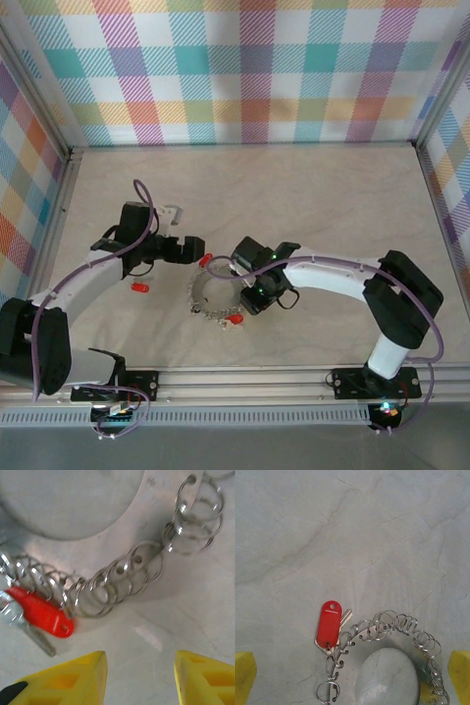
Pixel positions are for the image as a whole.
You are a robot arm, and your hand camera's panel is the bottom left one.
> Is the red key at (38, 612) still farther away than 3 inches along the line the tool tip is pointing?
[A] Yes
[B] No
[B] No
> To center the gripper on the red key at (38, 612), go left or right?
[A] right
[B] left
[B] left
